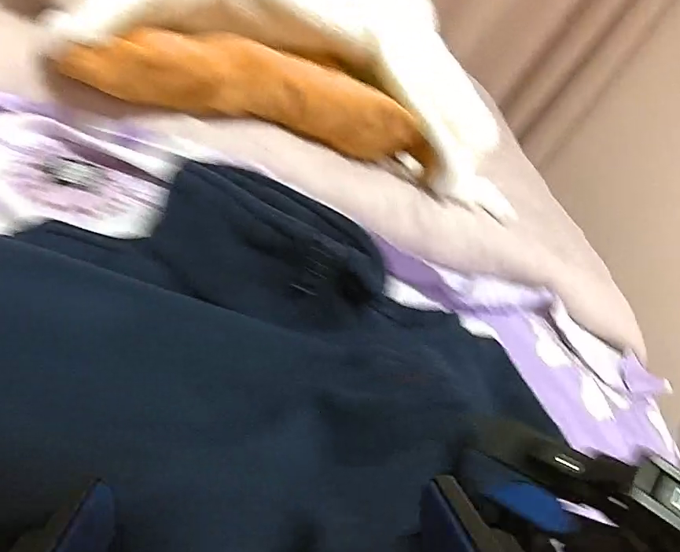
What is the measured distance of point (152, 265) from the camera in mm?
240

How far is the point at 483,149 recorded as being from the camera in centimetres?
54.2

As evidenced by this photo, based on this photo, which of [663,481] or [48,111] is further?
[48,111]

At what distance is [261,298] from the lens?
26.0cm

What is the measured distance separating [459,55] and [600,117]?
0.496m

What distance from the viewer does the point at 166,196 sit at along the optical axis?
0.878 ft

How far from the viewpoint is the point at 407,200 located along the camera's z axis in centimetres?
44.7

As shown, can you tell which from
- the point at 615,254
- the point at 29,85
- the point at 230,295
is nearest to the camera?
the point at 230,295

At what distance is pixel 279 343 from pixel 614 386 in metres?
0.544

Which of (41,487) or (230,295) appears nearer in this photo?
(41,487)

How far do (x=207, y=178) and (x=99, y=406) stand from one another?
152 mm

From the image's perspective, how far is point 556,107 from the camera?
1349 millimetres

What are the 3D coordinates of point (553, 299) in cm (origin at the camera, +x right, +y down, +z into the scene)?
(26.1, 1.9, 55.0)

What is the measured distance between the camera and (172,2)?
291 millimetres

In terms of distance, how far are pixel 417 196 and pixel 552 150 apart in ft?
4.017

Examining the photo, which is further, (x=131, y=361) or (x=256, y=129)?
(x=256, y=129)

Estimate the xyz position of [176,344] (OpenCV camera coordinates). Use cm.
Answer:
(-6.4, 2.6, 18.1)

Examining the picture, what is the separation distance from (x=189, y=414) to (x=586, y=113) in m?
1.575

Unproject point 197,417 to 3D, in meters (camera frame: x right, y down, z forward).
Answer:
(-0.053, 0.052, 0.169)

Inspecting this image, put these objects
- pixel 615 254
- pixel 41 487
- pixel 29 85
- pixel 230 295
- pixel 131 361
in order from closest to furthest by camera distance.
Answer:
pixel 41 487, pixel 131 361, pixel 230 295, pixel 29 85, pixel 615 254

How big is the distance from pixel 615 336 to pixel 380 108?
0.503 meters

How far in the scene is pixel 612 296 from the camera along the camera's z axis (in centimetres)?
67.8

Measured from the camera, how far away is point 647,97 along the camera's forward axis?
1151 mm
